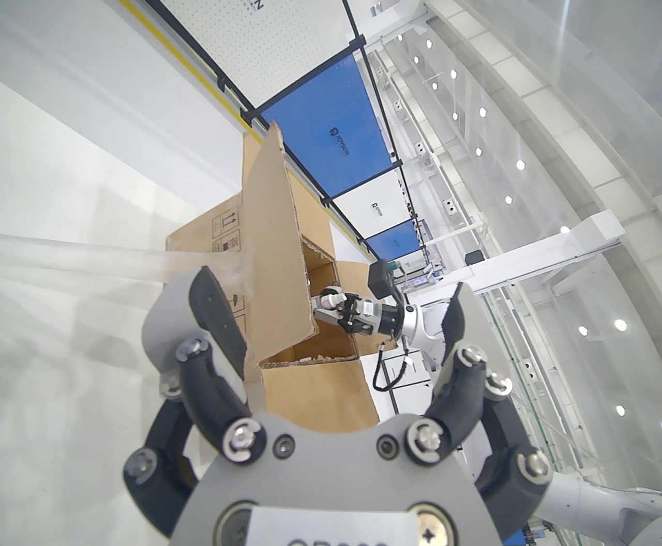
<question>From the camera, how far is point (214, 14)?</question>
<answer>58.8 in</answer>
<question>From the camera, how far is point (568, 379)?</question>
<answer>208.4 in</answer>
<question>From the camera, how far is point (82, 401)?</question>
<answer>9.2 in</answer>
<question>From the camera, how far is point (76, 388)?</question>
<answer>9.2 in</answer>
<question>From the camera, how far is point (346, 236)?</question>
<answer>154.1 in</answer>
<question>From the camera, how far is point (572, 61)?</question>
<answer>148.1 in</answer>
